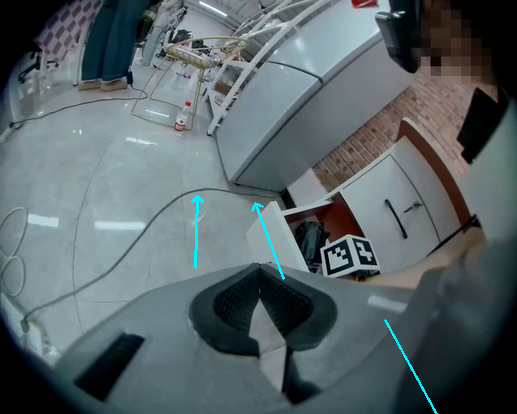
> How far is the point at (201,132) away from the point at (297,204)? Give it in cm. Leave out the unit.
99.6
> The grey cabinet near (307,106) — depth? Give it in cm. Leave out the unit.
41.4
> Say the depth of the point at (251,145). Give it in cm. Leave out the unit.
56.5
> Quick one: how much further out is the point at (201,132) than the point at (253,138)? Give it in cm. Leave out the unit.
30.3
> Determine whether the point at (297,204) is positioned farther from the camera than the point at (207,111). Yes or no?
No.
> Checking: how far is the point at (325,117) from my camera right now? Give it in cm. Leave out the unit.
48.4
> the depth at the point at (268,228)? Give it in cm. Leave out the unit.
23.9
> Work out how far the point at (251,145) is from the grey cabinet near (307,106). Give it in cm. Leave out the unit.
31.2
